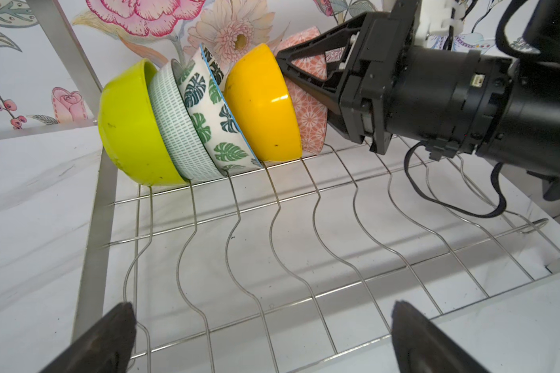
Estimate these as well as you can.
- fingertip plane to the dish rack @ (258,250): 14 centimetres
